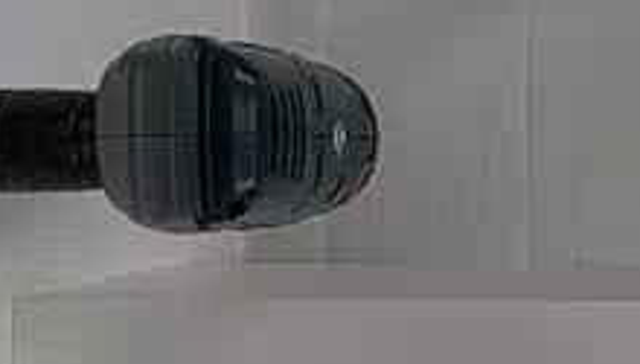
camera range to the surface at (x=420, y=257) (cm): 87
the surface at (x=382, y=167) camera range (cm): 89
the surface at (x=100, y=214) observed depth (cm): 42
true distance the surface at (x=420, y=257) to the surface at (x=100, y=214) (cm): 54
